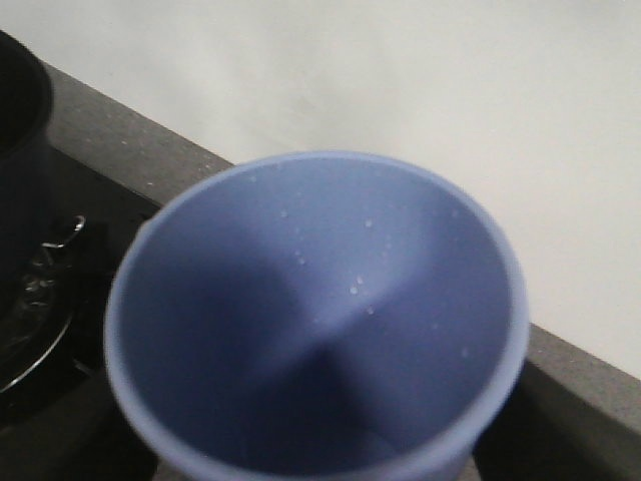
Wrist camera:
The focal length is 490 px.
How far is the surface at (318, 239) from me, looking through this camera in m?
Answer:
Its depth is about 0.124 metres.
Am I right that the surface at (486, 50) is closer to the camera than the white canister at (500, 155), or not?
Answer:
I can't see the white canister here.
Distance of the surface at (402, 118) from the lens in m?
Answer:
Looks like 0.413 metres.
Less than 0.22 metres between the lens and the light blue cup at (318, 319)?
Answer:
yes
